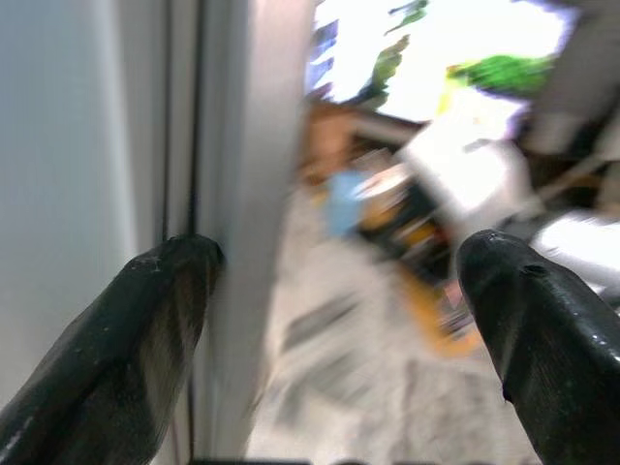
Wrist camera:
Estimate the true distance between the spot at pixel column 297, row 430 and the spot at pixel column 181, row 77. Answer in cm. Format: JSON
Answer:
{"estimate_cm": 91.0}
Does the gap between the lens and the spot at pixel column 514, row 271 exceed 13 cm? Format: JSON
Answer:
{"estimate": false}
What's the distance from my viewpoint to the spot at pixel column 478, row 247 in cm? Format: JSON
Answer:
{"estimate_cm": 9.5}
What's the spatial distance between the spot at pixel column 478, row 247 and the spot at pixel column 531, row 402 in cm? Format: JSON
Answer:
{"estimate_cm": 3.7}
